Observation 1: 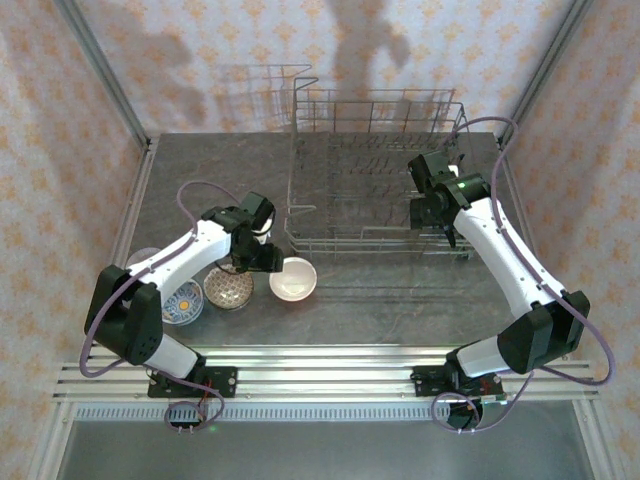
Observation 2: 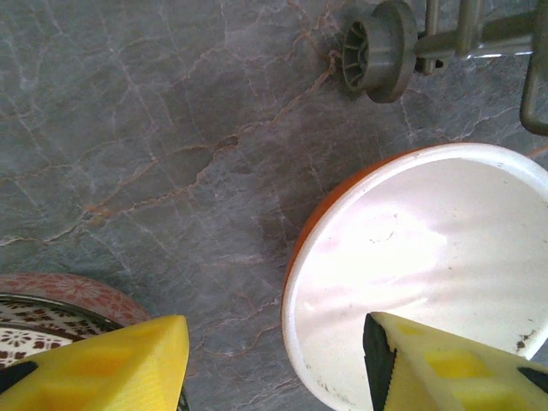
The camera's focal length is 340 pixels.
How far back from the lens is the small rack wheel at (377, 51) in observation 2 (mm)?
117 millimetres.
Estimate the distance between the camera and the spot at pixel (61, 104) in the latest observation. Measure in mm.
133 millimetres.
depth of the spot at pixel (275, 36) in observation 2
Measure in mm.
138 millimetres.
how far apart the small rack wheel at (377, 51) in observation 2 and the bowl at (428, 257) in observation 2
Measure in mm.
106 millimetres.
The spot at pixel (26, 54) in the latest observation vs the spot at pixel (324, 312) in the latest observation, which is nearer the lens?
The spot at pixel (26, 54) in the latest observation.
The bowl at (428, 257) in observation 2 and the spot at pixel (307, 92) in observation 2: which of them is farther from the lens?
The bowl at (428, 257) in observation 2.
